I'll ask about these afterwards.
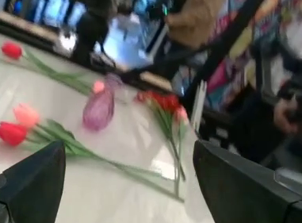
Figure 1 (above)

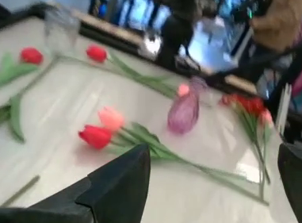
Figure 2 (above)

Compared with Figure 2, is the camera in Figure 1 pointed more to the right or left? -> right
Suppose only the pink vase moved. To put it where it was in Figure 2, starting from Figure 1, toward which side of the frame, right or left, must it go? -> right
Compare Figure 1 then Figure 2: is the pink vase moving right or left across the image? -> right
